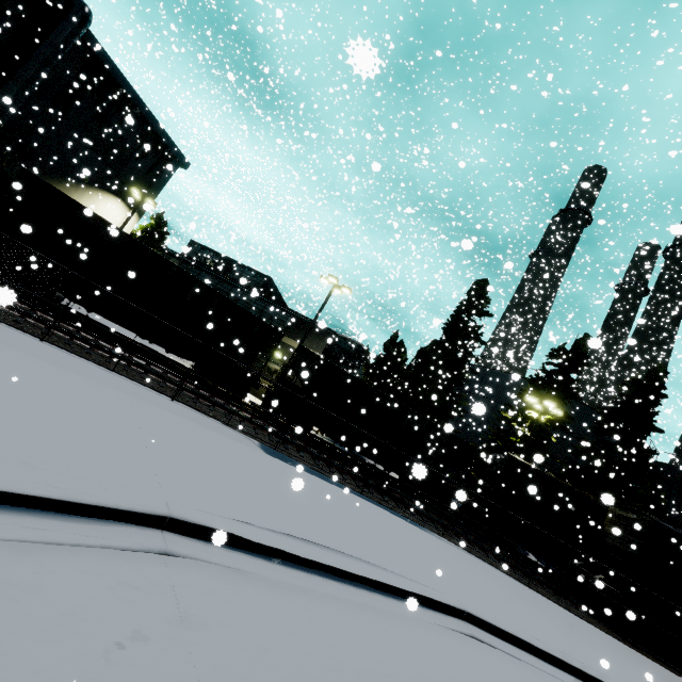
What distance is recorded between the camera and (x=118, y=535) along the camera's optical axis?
392cm

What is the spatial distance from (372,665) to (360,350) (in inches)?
1398

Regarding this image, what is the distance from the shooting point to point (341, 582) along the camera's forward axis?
19.1 feet

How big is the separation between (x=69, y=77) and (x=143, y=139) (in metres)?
6.44

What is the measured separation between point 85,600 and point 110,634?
40 cm

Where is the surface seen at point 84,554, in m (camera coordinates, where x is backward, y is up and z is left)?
(-3.49, -2.19, 2.62)

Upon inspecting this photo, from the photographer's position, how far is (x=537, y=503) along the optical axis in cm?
1908

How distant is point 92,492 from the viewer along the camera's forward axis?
401cm

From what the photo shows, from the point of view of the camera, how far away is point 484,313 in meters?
32.3

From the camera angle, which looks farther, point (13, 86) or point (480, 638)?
point (13, 86)

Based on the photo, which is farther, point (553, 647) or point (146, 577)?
point (553, 647)

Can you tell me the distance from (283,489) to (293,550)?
2.88 m

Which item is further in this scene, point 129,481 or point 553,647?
point 553,647

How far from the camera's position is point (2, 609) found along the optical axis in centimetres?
260

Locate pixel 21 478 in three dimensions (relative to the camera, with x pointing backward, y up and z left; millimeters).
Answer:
(-3578, -1448, 3349)

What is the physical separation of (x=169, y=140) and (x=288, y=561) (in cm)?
3571

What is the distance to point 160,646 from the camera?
3002 mm

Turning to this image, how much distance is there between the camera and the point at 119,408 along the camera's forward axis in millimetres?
7391

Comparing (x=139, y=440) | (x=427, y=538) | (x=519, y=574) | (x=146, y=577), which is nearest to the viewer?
(x=146, y=577)

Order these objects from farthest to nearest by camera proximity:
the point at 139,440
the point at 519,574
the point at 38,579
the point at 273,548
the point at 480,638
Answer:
the point at 519,574 > the point at 480,638 > the point at 139,440 > the point at 273,548 > the point at 38,579

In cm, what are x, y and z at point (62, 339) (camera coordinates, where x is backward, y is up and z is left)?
(-1067, 5, 872)

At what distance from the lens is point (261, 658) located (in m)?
3.47

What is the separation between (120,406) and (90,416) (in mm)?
1448
